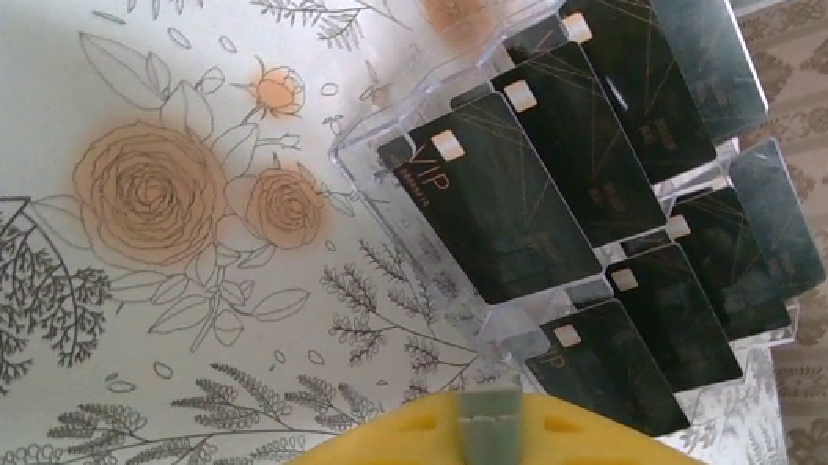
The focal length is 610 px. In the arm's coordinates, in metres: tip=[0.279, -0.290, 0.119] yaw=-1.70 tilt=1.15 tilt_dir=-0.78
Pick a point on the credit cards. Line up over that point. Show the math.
Credit cards: pixel (506, 214)
Where the gripper would land: (160, 427)
Error right in the picture ~ 0.102 m
Error up in the picture ~ 0.075 m
Picture right, in the arm's axes = (cos(yaw), sin(yaw)) = (cos(-1.70), sin(-1.70)) = (-0.129, -0.992)
Picture up, in the arm's axes = (-sin(yaw), cos(yaw)) = (0.992, -0.129)
Move = error right * picture right + error up * picture up = 0.102 * (-0.129, -0.992) + 0.075 * (0.992, -0.129) = (0.061, -0.111) m
New position = tip + move = (0.279, -0.290) + (0.061, -0.111) = (0.340, -0.401) m
Distance to move = sqrt(0.061**2 + (-0.111)**2) = 0.127 m
Already lined up (within 0.02 m)? 0.127 >= 0.02, so no
